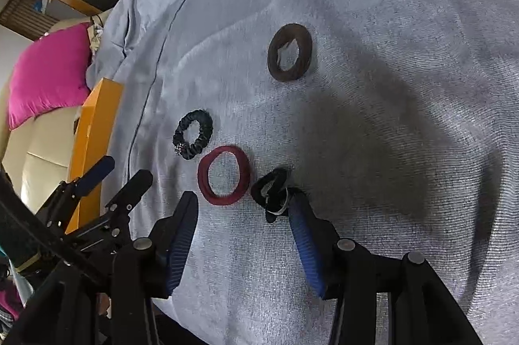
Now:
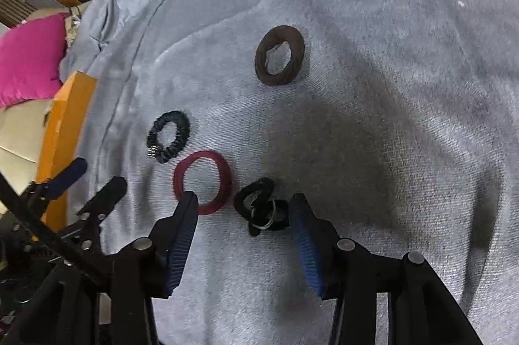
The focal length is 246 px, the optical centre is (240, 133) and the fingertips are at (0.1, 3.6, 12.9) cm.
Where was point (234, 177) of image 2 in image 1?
[252, 169]
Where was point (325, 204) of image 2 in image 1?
[333, 192]
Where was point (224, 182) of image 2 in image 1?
[243, 174]
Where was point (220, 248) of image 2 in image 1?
[240, 235]
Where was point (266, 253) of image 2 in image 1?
[282, 238]
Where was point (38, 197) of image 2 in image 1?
[68, 195]
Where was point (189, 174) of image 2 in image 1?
[213, 168]
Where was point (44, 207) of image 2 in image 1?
[75, 204]
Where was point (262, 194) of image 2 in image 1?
[276, 183]
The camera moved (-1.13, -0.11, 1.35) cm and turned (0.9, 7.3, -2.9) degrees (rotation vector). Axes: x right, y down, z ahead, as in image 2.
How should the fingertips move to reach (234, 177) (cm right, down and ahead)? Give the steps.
In image 1: (252, 169)
Lens distortion: small
Without the rotation = (252, 169) rotated by (-0.9, -7.3, 2.9) degrees = (219, 173)
Shift in x = 219 - 234 = -15 px
Pixels from centre = 219 - 240 = -21 px
Depth = (focal length * move right - pixels from centre * move ahead) / shift = (246 * (-1.13) - (-21) * 1.35) / (-15) = (-277.98 - (-28.35)) / (-15) = -249.63 / (-15) = 16.6 cm
Right of the camera = (x - centre x) * depth / focal length = (234 - 240) * 16.6 / 246 = -0.4 cm
Down from the camera = (y - centre y) * depth / focal length = (177 - 133) * 16.6 / 246 = 3.0 cm
From the fingertips = (right, down, depth) - fingertips = (-0.4, 3.0, 16.6) - (0.1, 3.6, 12.9) = (-0.5, -0.6, 3.7) cm
Between the fingers? no
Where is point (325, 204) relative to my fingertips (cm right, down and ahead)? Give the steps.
In image 1: (333, 192)
Lens distortion: small
Without the rotation = (333, 192) rotated by (-0.9, -7.3, 2.9) degrees = (296, 197)
Shift in x = 296 - 325 = -29 px
Pixels from centre = 296 - 240 = 56 px
Depth = (focal length * move right - pixels from centre * move ahead) / shift = (246 * (-1.13) - 56 * 1.35) / (-29) = (-277.98 - 75.6) / (-29) = -353.58 / (-29) = 12.2 cm
Right of the camera ≈ 4.6 cm
Down from the camera ≈ 3.8 cm
From the fingertips = (right, down, depth) - fingertips = (4.6, 3.8, 12.2) - (0.1, 3.6, 12.9) = (4.5, 0.2, -0.7) cm
Between the fingers? maybe
